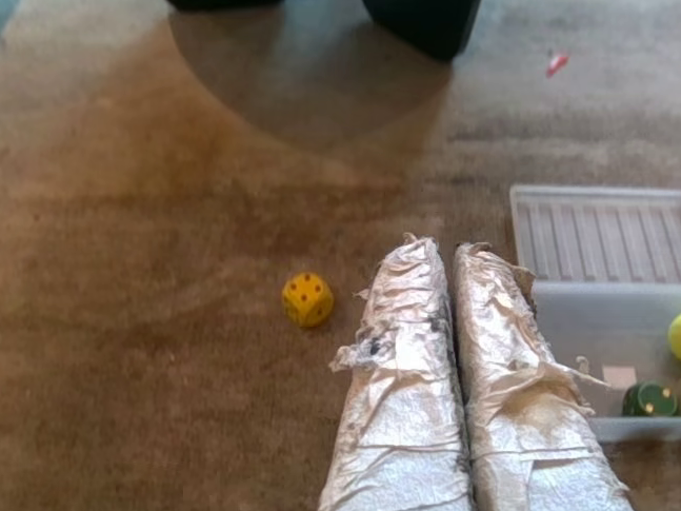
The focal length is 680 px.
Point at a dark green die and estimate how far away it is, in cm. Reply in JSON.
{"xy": [649, 400], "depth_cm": 77.1}
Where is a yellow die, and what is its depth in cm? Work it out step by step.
Pixel: (307, 298)
Edges: (301, 272), (315, 326)
Apparent size = √((315 − 301)² + (326 − 272)²) = 56 px
Actual size ≈ 7.0 cm
Depth = focal length × actual size / apparent size = 680 × 7.0 / 56 = 85.0 cm
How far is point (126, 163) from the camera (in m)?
1.03
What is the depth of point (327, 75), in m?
1.16
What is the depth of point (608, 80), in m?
1.18
